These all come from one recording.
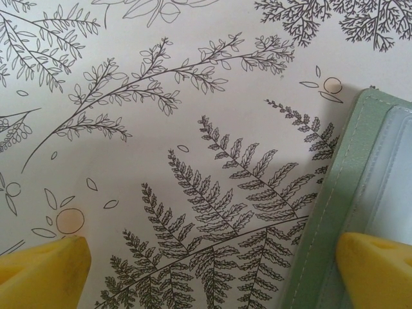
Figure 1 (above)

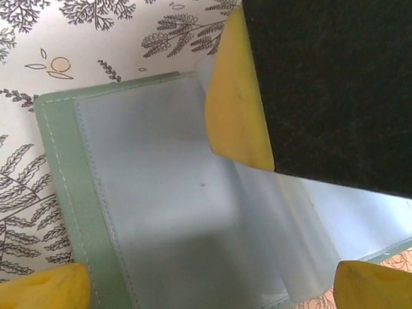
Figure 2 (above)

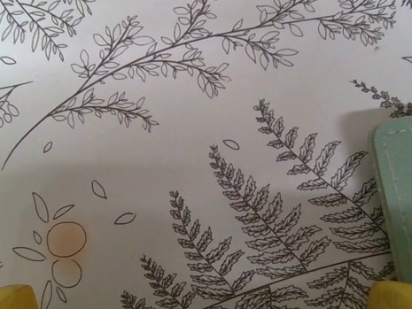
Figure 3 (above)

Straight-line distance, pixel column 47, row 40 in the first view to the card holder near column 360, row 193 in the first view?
about 15.1 cm
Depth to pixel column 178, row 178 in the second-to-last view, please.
about 13.0 cm
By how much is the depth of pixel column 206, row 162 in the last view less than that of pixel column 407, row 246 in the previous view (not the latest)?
3.8 cm
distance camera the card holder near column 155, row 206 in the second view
about 12.5 cm
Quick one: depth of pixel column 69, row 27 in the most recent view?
about 11.6 cm
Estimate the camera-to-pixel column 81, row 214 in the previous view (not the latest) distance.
about 11.8 cm
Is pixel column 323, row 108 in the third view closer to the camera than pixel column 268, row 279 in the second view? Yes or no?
yes
